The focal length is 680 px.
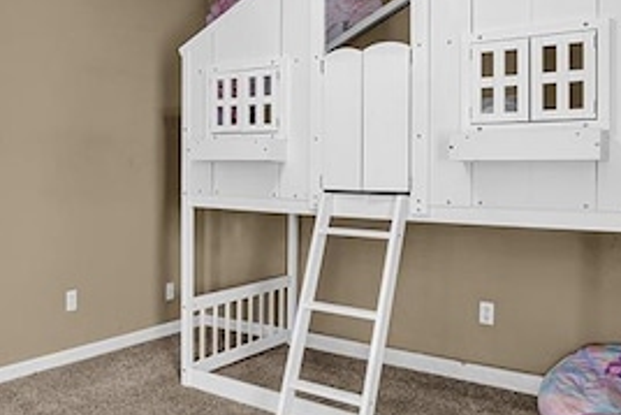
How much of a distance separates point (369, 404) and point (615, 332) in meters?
1.45

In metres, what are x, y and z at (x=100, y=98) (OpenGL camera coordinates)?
(-1.23, 0.64, -3.77)

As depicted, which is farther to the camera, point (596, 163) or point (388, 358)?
point (388, 358)

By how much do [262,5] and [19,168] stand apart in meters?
1.49

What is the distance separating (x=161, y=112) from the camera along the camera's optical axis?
422cm

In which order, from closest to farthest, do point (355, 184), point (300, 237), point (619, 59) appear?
point (619, 59) < point (355, 184) < point (300, 237)

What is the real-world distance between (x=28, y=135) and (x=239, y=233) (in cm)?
160

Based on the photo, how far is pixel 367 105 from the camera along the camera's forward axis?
283 centimetres

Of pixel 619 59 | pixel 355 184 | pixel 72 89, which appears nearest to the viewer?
pixel 619 59

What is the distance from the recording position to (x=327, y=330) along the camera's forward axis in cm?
422

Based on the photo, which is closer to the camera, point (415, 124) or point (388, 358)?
point (415, 124)

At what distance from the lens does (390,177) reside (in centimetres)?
281

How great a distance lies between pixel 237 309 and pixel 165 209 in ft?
2.57

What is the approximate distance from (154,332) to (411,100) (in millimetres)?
2334

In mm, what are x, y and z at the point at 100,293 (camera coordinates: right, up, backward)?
(-1232, -500, -3816)

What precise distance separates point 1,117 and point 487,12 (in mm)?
2288

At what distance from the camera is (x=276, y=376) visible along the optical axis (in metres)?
3.57

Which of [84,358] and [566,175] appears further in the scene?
[84,358]

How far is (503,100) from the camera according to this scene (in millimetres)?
2567

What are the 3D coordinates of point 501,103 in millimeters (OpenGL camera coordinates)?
(654, 377, -2560)

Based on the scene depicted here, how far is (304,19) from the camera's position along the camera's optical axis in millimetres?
2964

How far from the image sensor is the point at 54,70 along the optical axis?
3.46 m

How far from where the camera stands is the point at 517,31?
2.50 m
